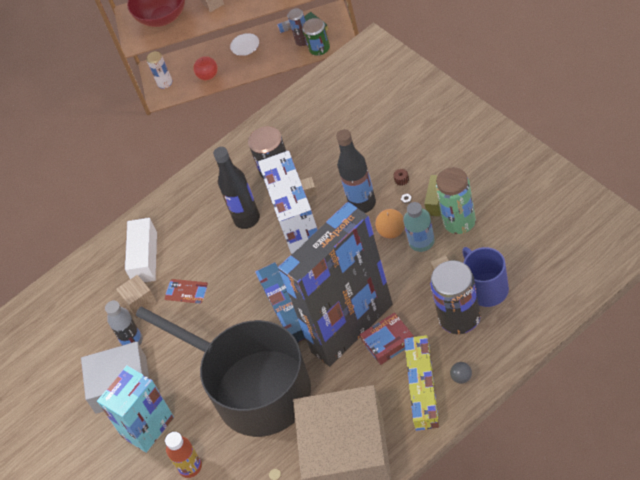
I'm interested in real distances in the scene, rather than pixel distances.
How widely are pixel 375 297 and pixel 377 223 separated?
8.05 inches

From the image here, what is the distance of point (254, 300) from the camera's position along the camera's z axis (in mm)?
2813

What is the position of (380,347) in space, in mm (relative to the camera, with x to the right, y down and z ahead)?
(119, 212, 2654)

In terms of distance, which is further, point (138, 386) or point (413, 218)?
point (413, 218)

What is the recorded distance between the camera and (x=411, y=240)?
9.122 feet

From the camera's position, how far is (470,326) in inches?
104.34

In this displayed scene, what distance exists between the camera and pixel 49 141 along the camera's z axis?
4.515 meters

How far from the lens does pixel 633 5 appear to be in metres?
4.362

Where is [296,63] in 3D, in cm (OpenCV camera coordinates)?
(-7.9, -59.0, 449.5)

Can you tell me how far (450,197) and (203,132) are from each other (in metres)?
1.837

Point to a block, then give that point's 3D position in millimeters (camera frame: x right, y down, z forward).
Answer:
(141,249), at (-382, 20, 2877)

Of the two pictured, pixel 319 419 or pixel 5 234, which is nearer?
pixel 319 419

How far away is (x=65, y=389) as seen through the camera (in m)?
2.776

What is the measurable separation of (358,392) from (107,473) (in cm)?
53.1

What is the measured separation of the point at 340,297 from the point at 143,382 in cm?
40.9

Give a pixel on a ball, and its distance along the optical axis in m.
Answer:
(461, 372), 2.574 m

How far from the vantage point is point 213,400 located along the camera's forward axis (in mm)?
2557

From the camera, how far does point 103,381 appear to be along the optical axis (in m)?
2.694

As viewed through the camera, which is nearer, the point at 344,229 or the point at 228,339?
the point at 344,229
